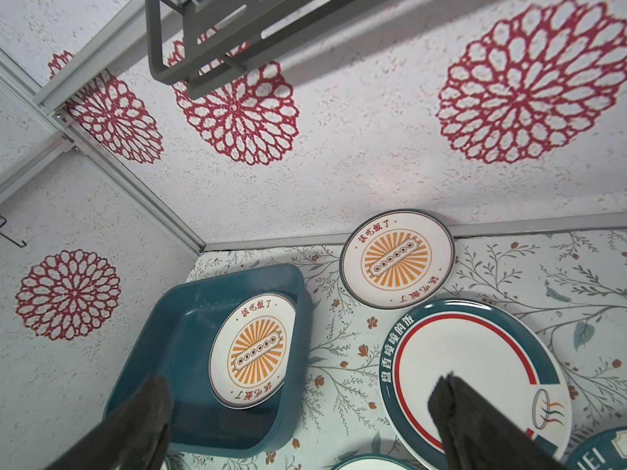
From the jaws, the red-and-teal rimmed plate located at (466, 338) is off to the right as seen in the photo.
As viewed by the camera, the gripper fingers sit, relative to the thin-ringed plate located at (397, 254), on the left.
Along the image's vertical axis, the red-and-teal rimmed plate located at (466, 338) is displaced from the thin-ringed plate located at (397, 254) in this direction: down.
